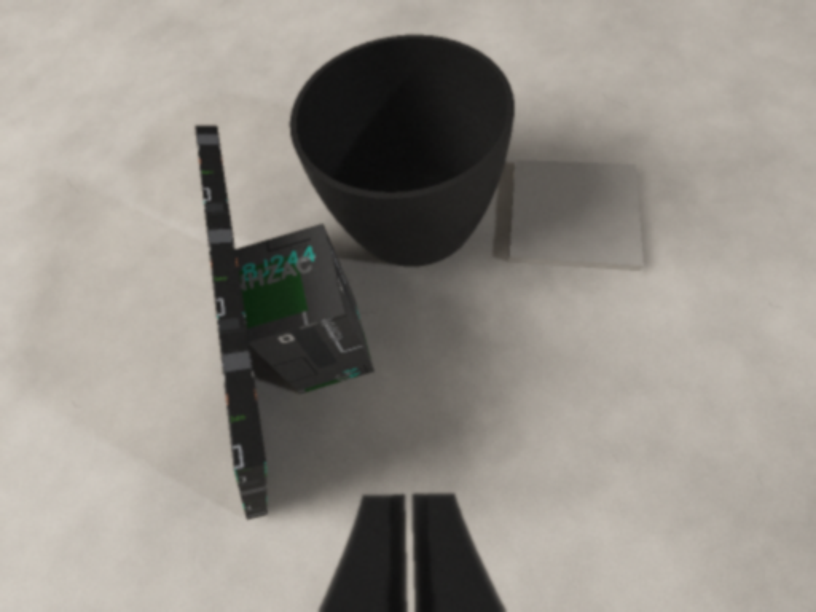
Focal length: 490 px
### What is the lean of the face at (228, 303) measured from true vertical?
around 70 deg

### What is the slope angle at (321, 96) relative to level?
around 87 deg

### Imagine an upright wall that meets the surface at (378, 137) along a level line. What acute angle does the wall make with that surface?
around 14 deg

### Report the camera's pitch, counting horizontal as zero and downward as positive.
around 63 deg

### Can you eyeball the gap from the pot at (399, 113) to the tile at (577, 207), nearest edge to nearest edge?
around 1.7 centimeters

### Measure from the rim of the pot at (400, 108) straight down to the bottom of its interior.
around 7.2 centimeters

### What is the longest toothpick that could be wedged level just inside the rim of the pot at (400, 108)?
around 9.5 centimeters

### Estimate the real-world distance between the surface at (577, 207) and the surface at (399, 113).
around 11.3 centimeters

